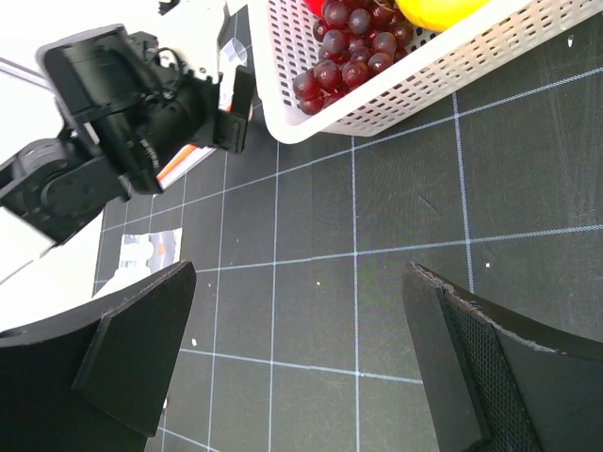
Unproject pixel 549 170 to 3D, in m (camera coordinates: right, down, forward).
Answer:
(0.174, -0.039, 0.257)

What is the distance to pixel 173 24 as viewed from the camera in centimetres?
33.0

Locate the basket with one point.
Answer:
(396, 94)

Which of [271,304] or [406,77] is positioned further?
[271,304]

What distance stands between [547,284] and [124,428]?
10.27 inches

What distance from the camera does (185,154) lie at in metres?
0.598

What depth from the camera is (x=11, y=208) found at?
25.9 cm

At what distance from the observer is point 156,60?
1.032 feet

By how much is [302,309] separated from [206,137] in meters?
0.213

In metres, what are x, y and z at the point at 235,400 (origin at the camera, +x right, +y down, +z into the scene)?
(-0.078, 0.202, 0.424)

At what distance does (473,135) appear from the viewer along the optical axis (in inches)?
11.71

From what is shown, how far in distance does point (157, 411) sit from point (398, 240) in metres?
0.252

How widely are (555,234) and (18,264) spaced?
0.386 m

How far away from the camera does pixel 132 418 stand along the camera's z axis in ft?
0.319

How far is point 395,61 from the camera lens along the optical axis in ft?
1.034

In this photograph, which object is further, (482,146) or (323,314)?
(323,314)

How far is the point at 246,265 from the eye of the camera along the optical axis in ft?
1.485

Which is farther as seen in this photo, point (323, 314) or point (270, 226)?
point (270, 226)
